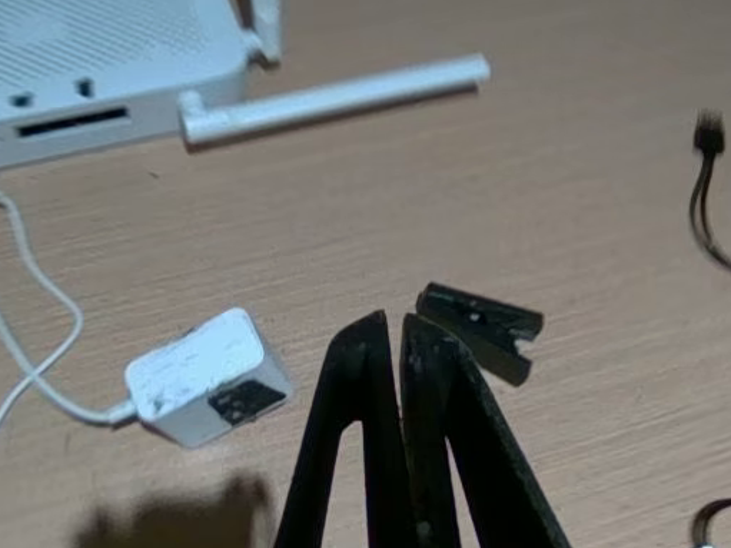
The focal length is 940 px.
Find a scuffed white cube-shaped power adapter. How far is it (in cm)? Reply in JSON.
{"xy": [208, 382], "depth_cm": 37.8}
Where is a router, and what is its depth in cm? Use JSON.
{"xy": [49, 50], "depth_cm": 49.5}
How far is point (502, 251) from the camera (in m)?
0.479
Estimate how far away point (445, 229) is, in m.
0.484
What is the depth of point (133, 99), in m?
0.483
